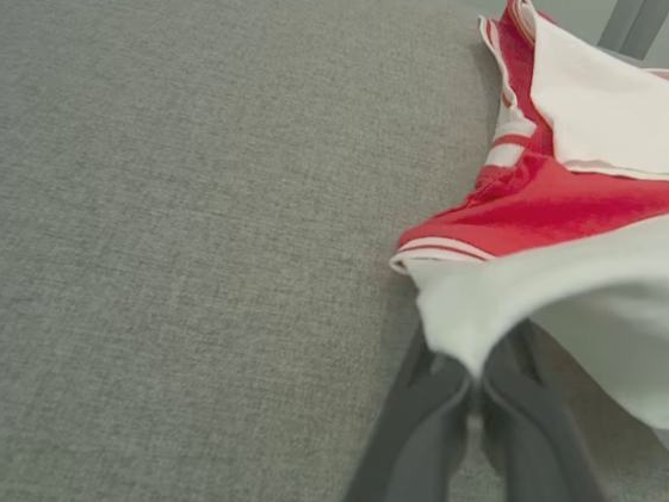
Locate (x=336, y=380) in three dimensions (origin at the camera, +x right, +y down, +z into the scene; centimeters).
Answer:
(0.1, 3.5, 15.8)

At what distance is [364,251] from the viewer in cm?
19.0

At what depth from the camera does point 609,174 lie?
23.2 cm

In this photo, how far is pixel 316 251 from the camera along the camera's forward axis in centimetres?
18.7

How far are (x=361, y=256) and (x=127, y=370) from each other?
73 mm

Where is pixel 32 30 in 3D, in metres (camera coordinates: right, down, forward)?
(-0.113, -0.084, 0.249)

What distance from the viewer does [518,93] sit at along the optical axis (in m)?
0.271

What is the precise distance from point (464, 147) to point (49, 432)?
0.173 metres

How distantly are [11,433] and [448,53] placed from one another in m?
0.251

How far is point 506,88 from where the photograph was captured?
0.274 m

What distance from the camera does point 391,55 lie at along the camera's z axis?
0.937 ft

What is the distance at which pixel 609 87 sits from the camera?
27.5cm

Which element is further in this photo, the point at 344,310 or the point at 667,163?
the point at 667,163

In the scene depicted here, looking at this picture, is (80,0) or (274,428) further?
(80,0)

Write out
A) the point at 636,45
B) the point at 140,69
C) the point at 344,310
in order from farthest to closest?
the point at 636,45 > the point at 140,69 > the point at 344,310

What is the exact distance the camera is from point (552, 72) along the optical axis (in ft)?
0.896

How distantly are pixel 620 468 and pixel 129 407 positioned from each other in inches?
5.05

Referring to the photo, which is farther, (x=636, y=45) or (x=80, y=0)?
(x=636, y=45)

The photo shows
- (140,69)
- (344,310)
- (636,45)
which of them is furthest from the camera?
(636,45)

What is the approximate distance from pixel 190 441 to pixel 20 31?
0.601ft

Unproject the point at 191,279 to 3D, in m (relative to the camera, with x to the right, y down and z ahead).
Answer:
(-0.039, 0.008, 0.174)

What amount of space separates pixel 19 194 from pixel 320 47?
14.6cm

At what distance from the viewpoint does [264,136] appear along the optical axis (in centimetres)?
22.2
